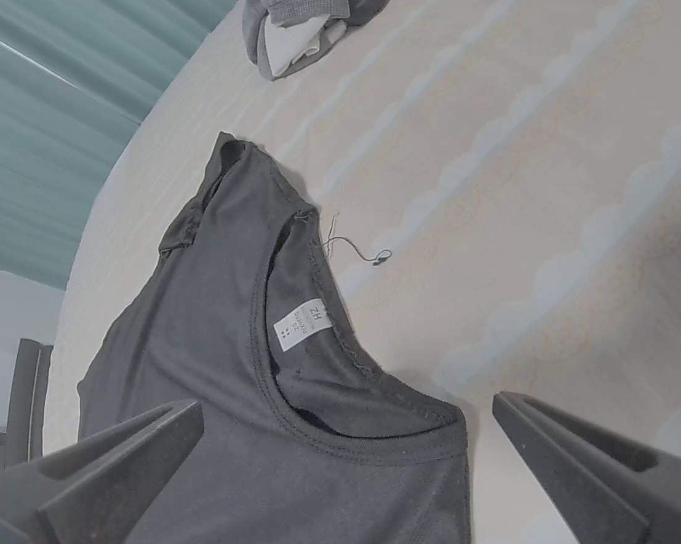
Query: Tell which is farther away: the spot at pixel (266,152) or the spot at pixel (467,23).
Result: spot at pixel (266,152)
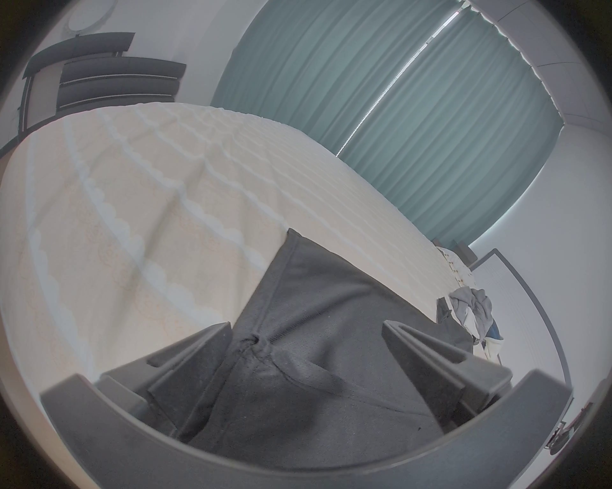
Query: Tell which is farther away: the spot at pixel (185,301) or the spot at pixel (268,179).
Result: spot at pixel (268,179)
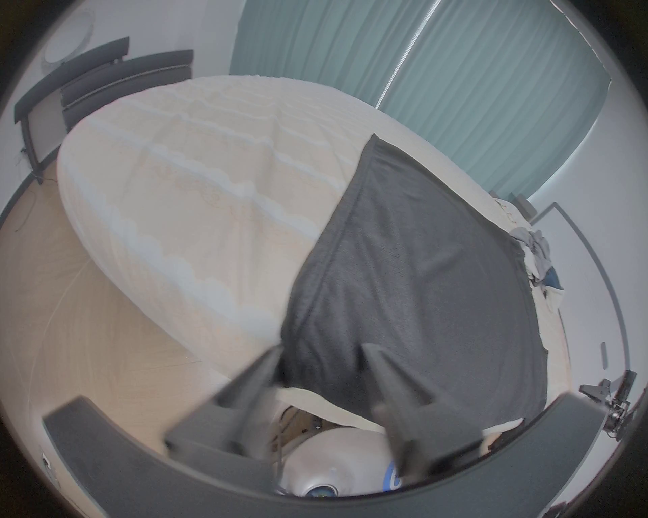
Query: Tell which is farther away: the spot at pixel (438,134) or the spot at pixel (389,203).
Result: spot at pixel (438,134)
